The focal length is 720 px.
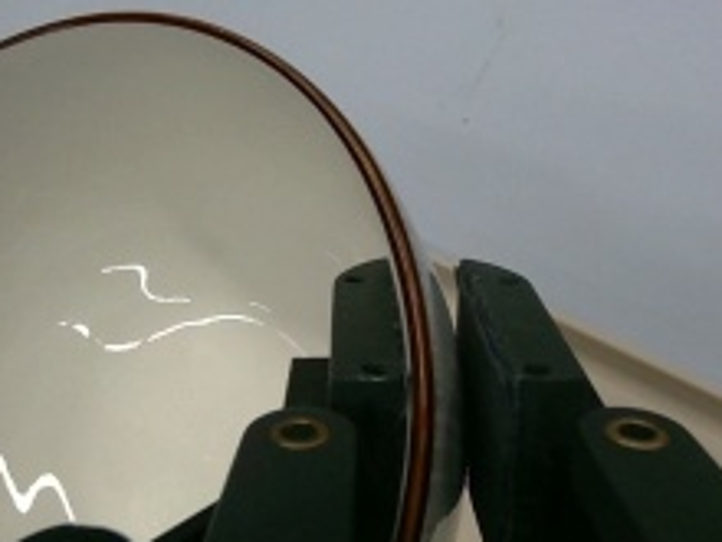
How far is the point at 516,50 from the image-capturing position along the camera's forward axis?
324 mm

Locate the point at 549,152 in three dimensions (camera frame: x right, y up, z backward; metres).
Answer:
(0.077, 0.048, -0.288)

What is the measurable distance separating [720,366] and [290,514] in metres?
0.209

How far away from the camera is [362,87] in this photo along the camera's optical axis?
336mm

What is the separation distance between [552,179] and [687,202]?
1.97 inches

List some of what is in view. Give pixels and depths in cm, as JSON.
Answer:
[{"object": "white bowl", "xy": [50, 376], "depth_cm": 13.4}]

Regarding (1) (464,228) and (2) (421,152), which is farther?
(2) (421,152)

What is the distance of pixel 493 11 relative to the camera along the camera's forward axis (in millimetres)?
343

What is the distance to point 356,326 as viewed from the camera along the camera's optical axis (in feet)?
0.266

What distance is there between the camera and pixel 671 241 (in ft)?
0.834

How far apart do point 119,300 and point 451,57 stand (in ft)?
0.791

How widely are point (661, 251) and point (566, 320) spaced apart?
4.4 centimetres

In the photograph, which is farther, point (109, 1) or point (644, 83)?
point (109, 1)

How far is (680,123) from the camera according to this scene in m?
0.282

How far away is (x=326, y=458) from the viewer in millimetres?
62

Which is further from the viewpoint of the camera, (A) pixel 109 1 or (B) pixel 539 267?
(A) pixel 109 1

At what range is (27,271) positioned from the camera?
129 mm

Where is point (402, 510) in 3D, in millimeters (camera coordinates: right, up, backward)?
(4, -24, -71)
